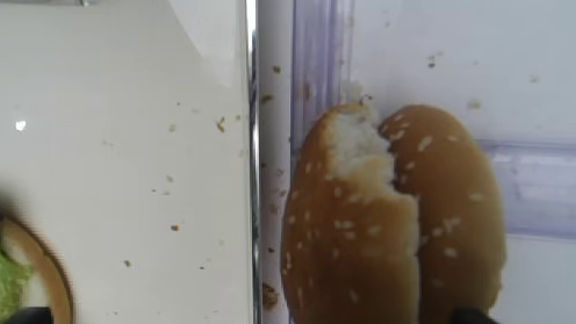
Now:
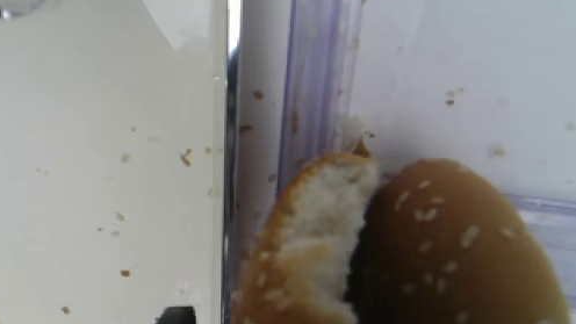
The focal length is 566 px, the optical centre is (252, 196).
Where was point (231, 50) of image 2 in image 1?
[251, 32]
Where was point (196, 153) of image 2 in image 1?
[229, 121]
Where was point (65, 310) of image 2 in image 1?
[127, 263]
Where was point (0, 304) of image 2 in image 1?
[74, 261]
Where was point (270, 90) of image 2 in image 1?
[285, 64]
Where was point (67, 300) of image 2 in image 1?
[128, 254]
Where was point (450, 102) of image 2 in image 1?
[431, 65]
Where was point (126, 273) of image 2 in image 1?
[175, 228]
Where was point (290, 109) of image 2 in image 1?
[302, 80]
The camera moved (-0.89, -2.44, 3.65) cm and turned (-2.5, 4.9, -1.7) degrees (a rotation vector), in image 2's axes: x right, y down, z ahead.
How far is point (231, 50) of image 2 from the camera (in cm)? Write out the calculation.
Same point in image 1: (251, 32)
Lens distortion: small
With the camera's turn undone = (251, 32) rotated by (2.5, -4.9, 1.7) degrees = (207, 4)
Shift in y = 4 - 50 = -46 px
Pixels from centre = 4 - 196 = -192 px
Depth = (focal length × move down - pixels from centre × move ahead) / shift = (566 × (-2.44) - (-192) × 3.65) / (-46) = (-1381.04 - (-700.8)) / (-46) = -680.24 / (-46) = 14.8 cm
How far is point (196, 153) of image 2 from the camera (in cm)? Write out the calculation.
Same point in image 1: (229, 121)
Lens distortion: small
With the camera's turn undone = (229, 121) rotated by (2.5, -4.9, 1.7) degrees = (183, 94)
Shift in y = 94 - 153 = -59 px
Pixels from centre = 94 - 196 = -102 px
Depth = (focal length × move down - pixels from centre × move ahead) / shift = (566 × (-2.44) - (-102) × 3.65) / (-59) = (-1381.04 - (-372.3)) / (-59) = -1008.74 / (-59) = 17.1 cm
